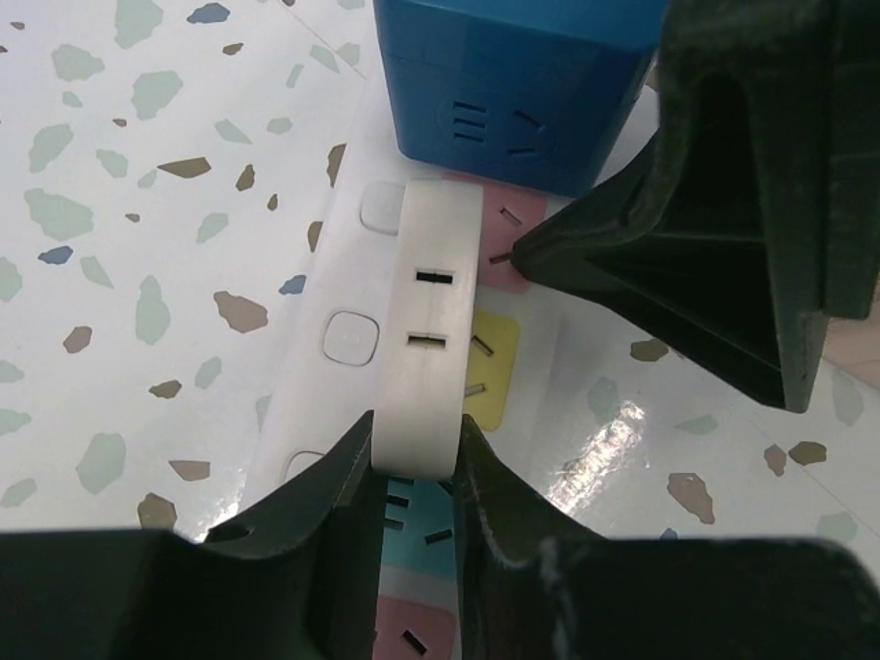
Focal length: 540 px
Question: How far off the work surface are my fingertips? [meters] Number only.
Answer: 0.035

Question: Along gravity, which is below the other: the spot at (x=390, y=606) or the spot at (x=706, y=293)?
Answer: spot at (x=390, y=606)

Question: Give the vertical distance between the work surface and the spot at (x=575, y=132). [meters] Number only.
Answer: 0.069

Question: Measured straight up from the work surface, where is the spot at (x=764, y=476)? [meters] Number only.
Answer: 0.000

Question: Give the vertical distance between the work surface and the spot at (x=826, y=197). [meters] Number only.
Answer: 0.141

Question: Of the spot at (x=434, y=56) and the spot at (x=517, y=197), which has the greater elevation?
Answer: spot at (x=434, y=56)

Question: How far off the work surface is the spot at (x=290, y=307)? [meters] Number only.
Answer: 0.000

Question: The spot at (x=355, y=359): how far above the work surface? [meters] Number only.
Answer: 0.029

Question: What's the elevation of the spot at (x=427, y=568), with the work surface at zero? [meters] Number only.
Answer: 0.023

